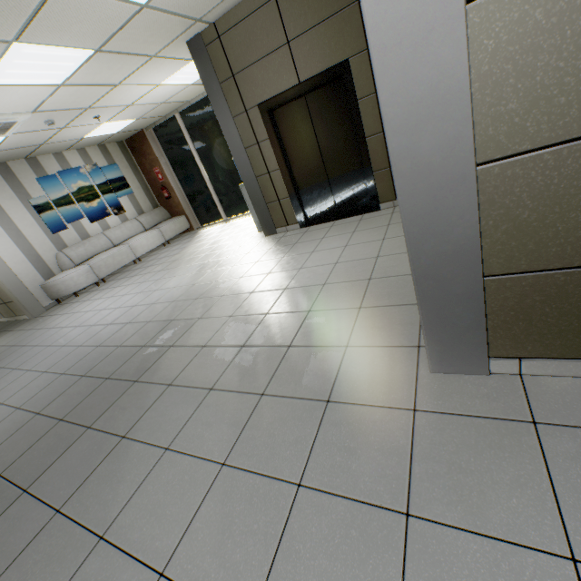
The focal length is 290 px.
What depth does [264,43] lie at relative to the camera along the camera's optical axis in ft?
13.6

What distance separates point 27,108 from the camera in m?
4.59

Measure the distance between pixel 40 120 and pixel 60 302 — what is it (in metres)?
4.15

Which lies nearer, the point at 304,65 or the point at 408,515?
the point at 408,515

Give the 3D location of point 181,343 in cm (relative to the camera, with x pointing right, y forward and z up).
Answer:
(-119, 316, -58)

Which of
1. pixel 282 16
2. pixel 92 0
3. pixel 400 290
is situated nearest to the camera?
pixel 400 290

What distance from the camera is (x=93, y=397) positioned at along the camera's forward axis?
111 inches

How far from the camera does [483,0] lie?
90 cm

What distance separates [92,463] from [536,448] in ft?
8.65

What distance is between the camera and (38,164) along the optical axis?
7.28 metres

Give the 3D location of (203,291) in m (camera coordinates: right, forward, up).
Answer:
(-1.30, 4.34, -0.02)

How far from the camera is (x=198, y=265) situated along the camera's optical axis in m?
5.79

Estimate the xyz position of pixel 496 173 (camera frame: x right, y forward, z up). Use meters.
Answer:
(0.79, 1.12, 0.45)

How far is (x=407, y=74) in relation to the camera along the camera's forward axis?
3.41 ft

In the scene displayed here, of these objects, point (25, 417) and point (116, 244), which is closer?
point (25, 417)

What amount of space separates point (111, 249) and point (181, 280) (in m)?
4.22

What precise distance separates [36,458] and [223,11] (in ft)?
18.5

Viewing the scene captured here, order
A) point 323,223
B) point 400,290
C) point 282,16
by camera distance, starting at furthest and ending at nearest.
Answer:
point 323,223 > point 282,16 > point 400,290

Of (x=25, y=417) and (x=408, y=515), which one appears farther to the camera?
(x=25, y=417)

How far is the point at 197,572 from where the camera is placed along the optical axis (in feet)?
4.13

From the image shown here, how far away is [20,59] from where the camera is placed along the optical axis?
3.35 meters

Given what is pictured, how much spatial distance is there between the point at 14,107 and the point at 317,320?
5643 millimetres

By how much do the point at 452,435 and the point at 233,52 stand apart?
545cm
